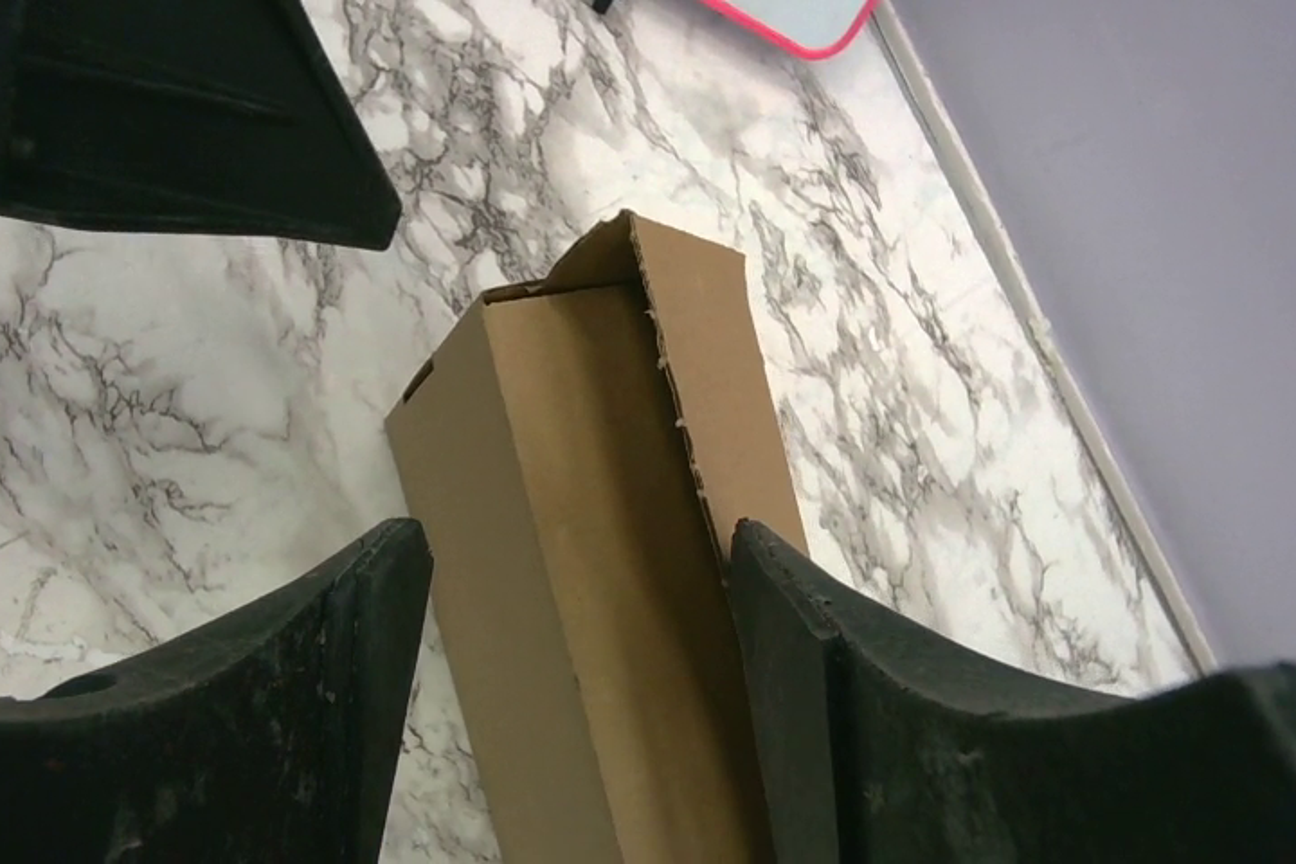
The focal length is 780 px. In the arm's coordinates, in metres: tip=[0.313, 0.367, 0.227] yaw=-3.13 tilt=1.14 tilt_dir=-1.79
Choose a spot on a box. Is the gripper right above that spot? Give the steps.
Box: pixel (585, 431)
Spot straight below the gripper: (522, 547)
Error right in the picture: about 0.013 m
Error up in the picture: about 0.027 m
Picture right, in the arm's axes = (cos(yaw), sin(yaw)) = (cos(-3.13), sin(-3.13)) = (-1.000, -0.012)
Picture up, in the arm's axes = (-sin(yaw), cos(yaw)) = (0.012, -1.000)
Move = error right * picture right + error up * picture up = 0.013 * (-1.000, -0.012) + 0.027 * (0.012, -1.000) = (-0.013, -0.027) m
Goal = tip + move = (0.313, 0.367) + (-0.013, -0.027) = (0.300, 0.340) m
Length of the move = sqrt((-0.013)^2 + (-0.027)^2) = 0.030 m
Lined up (within 0.02 m)? 0.030 >= 0.02, so no
